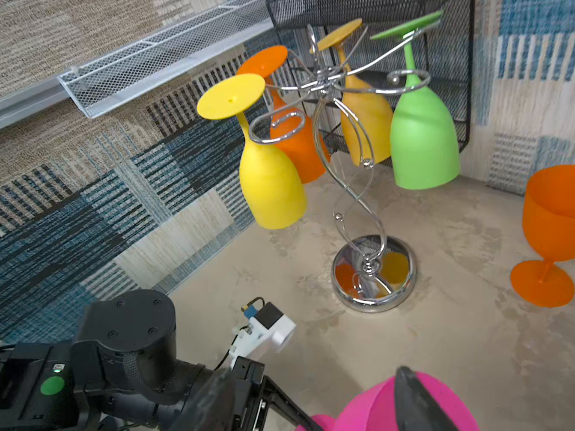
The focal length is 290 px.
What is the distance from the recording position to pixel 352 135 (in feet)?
1.393

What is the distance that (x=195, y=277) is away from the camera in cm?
66.7

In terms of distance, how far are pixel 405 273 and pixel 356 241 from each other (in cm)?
11.3

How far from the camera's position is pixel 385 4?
0.369m

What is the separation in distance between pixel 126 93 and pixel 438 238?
1.909 ft

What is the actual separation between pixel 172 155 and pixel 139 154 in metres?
0.062

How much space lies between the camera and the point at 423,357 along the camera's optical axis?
38.3cm

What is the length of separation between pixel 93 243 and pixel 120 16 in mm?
391

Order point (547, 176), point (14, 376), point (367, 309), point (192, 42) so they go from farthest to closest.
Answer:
point (192, 42) → point (367, 309) → point (547, 176) → point (14, 376)

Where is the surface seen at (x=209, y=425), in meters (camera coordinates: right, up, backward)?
(-0.020, -0.051, -0.076)

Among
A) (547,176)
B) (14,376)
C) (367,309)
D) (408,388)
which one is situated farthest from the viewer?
(367,309)

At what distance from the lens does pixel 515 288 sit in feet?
1.301

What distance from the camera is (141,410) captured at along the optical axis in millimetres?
273

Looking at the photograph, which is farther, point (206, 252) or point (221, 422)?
point (206, 252)

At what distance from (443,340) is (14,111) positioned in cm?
69.5

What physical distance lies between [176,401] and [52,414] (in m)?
0.089

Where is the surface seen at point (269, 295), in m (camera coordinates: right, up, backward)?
(-0.032, -0.144, -0.555)

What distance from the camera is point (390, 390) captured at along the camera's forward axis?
0.176 meters

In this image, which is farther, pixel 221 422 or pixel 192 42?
pixel 192 42

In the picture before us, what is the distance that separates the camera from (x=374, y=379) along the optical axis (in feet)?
1.273

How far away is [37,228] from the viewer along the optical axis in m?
0.552

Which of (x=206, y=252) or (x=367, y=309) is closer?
(x=367, y=309)

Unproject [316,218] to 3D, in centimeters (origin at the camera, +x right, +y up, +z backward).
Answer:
(6.9, -0.7, -66.5)
